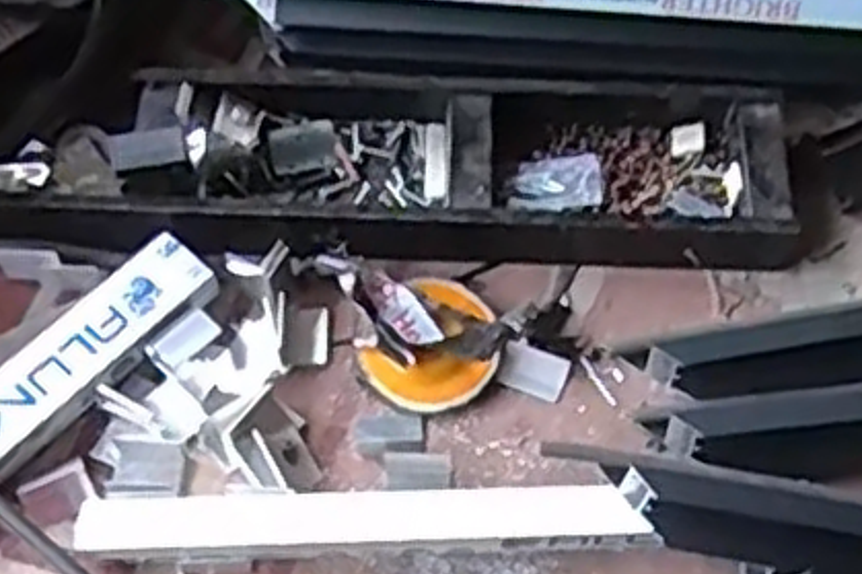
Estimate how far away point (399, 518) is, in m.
0.621
